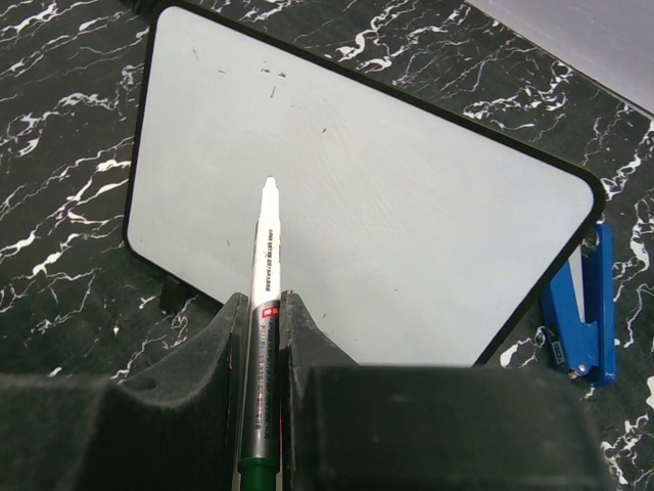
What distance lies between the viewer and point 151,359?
36.0 cm

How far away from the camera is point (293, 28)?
56.4 centimetres

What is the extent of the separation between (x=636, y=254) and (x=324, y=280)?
13.40 inches

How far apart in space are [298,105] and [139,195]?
158 mm

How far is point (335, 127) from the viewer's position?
0.274 m

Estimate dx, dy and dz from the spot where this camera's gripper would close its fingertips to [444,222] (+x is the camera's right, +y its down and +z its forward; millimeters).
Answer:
(91, -33, 127)

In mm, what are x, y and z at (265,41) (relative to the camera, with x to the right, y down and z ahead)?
(-38, -124, 268)

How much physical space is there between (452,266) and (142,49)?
0.458 meters

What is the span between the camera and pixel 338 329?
0.331m

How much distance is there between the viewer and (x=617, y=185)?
50.1 cm

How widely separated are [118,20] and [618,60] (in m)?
0.619

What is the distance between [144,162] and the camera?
33.1 centimetres

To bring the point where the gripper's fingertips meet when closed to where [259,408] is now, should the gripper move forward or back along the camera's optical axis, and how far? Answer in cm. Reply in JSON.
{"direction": "back", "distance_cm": 3.6}

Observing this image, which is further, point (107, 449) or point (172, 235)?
point (172, 235)

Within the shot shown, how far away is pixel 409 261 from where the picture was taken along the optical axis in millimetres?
292

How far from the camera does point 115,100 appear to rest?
480 millimetres

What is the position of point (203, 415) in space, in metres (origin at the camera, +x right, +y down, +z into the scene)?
(-0.018, 0.025, 0.064)

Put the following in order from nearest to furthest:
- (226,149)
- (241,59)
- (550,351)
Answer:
1. (241,59)
2. (226,149)
3. (550,351)

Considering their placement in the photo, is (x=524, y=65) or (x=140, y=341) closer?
(x=140, y=341)

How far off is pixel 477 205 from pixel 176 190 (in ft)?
0.702

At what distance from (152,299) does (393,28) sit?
0.454 m

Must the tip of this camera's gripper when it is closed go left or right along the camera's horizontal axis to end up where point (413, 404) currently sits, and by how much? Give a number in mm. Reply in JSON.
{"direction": "right", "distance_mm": 27}

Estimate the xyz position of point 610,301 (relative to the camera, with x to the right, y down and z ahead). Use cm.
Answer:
(24.1, 4.8, 39.8)

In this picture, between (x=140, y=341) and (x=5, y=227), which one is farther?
(x=5, y=227)

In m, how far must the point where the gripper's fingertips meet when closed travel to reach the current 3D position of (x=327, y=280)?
0.171

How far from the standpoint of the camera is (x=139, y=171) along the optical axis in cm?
33.6

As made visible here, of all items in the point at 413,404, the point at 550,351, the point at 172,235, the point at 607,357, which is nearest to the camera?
the point at 413,404
